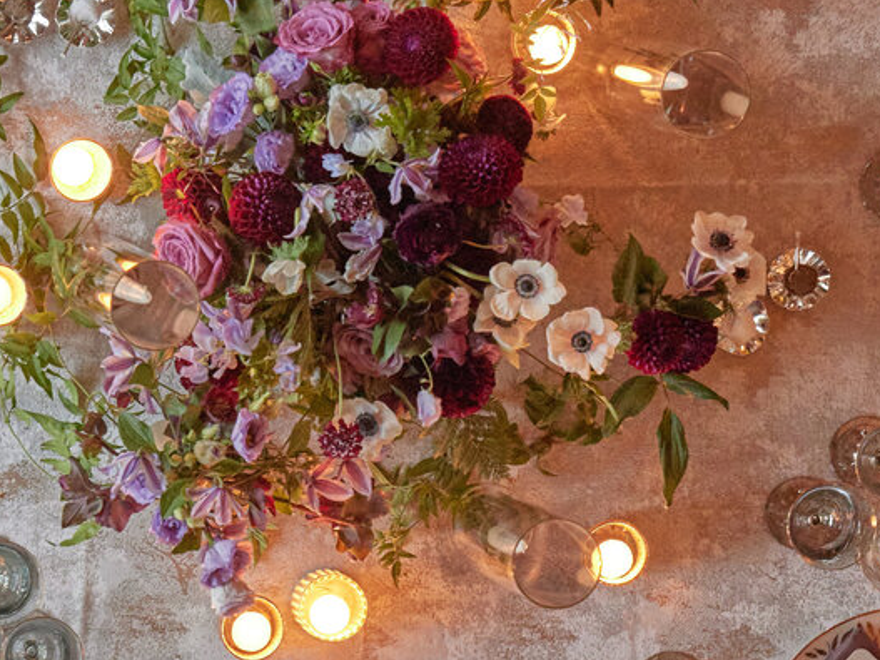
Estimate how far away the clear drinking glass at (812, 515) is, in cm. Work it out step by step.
Edge pixels: (764, 517), (861, 517)
Real size ≈ 10.6 cm
Size in the image = 861 - 764 = 97 px
Focal length ≈ 1880 px
Depth = focal length * real size / size in the image = 1880 * 10.6 / 97 = 205.4 cm
